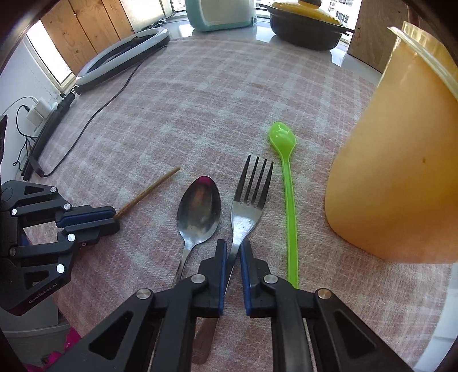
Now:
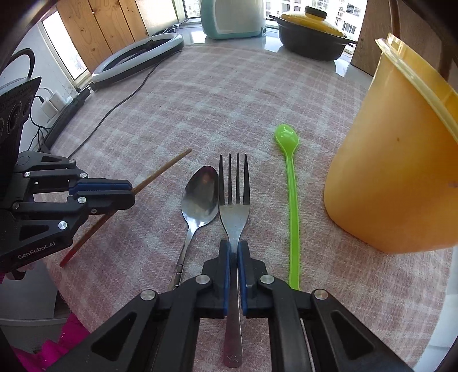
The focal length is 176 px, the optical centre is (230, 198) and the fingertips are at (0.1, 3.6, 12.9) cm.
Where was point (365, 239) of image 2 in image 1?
[368, 249]
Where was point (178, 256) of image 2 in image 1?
[170, 276]
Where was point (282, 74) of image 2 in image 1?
[275, 66]
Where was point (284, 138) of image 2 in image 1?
[279, 139]
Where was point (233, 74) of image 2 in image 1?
[221, 67]
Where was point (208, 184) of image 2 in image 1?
[204, 200]
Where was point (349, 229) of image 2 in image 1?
[351, 239]
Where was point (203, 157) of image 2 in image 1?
[190, 165]
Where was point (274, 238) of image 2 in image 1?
[270, 254]
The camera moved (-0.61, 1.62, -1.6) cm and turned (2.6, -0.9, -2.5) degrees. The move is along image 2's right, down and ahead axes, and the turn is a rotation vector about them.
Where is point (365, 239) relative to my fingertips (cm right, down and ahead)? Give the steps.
Same point in image 1: (368, 249)
Lens distortion: too large to triangulate
Depth by eye: about 12.1 cm
Right of the camera: about 12.1 cm
Down from the camera: about 3.7 cm
Offset = (right, down, depth) - fingertips = (12.1, 3.7, 12.1) - (0.1, 3.6, 12.9) = (12.0, 0.1, -0.8) cm
Between the fingers? no
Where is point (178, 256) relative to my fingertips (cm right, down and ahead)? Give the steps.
Same point in image 1: (170, 276)
Lens distortion: too large to triangulate
Depth by eye: about 13.8 cm
Right of the camera: about -4.3 cm
Down from the camera: about 4.8 cm
Offset = (right, down, depth) - fingertips = (-4.3, 4.8, 13.8) - (0.1, 3.6, 12.9) = (-4.4, 1.2, 0.9) cm
Between the fingers? maybe
